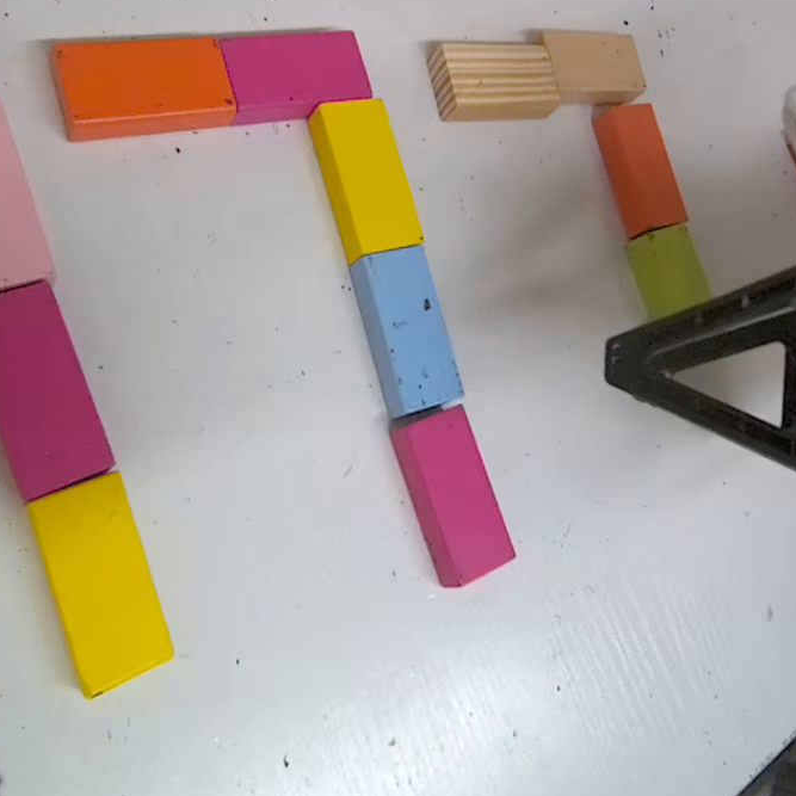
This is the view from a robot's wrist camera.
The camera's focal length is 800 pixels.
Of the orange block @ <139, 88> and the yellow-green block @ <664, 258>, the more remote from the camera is the yellow-green block.
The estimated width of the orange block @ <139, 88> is 3.2 centimetres.
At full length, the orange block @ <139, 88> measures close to 6.0 centimetres.
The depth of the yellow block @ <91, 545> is 24.5 centimetres.
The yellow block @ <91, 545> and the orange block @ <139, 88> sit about 14.9 centimetres from each other.
